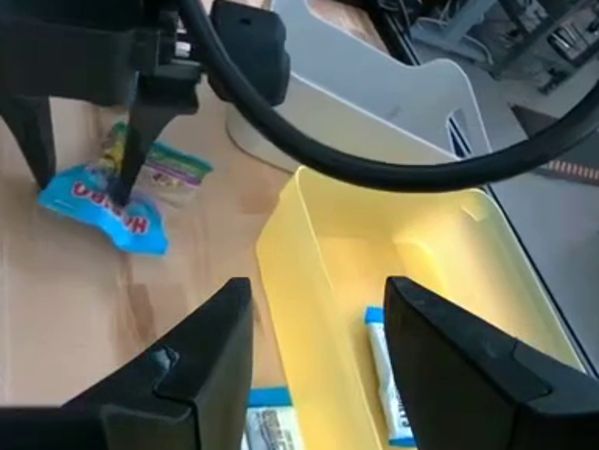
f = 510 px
Input: Measured from the camera, is point (473,39) farther than point (109,365)? Answer in JSON.
Output: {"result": true}
Input: How far from the camera would you say point (80,159) is (inches)? Answer in JSON.
Output: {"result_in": 11.5}
Input: Work out how far point (109,365) is from point (473,39). Measure in inches. Answer in JSON.
Output: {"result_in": 127.8}
Input: Which is further off, point (117,324) or point (511,402)? Answer in JSON.
Output: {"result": "point (117,324)"}
Input: What's the depth of point (343,232) in this frame (inches)? Answer in JSON.
Output: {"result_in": 14.5}
